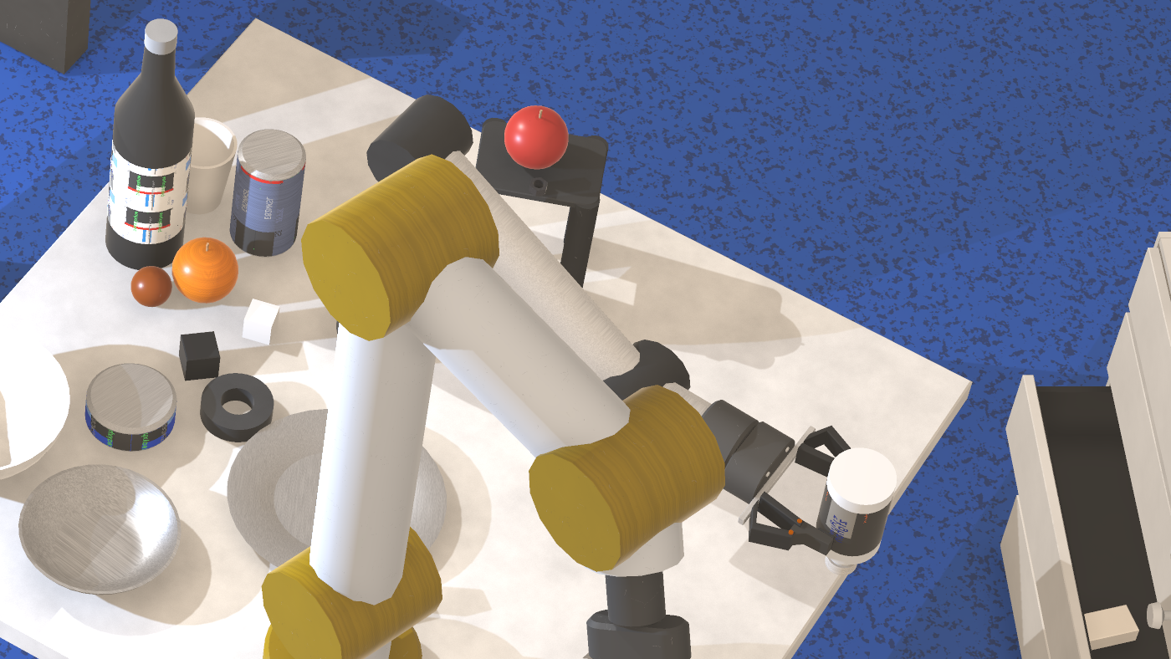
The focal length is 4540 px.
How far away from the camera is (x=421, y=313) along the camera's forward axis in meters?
3.660

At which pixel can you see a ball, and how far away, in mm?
(151, 286), 4358 mm

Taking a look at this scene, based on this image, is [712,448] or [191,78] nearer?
[712,448]

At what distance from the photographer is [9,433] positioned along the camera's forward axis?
426.3 cm

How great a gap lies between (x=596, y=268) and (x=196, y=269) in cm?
40.8

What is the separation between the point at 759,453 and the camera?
415.9cm

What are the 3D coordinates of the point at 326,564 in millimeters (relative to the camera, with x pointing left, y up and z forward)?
(226, -206, 3966)

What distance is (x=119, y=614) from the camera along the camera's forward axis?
415.2 centimetres

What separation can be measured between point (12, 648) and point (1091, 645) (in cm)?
115.7

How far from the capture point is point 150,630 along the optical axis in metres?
4.145

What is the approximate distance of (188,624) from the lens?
4.155m

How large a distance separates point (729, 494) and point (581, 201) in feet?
1.030

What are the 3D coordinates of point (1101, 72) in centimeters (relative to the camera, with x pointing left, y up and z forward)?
(-64.3, 32.1, 566.0)

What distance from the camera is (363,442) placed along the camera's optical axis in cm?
382.0

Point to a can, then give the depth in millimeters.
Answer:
(130, 407), 4262 millimeters

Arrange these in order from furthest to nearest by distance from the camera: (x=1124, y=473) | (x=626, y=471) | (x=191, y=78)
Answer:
(x=191, y=78) → (x=1124, y=473) → (x=626, y=471)

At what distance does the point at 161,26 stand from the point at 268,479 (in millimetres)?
436

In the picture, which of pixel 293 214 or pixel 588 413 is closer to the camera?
pixel 588 413

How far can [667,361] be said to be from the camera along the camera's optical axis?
420.5 cm
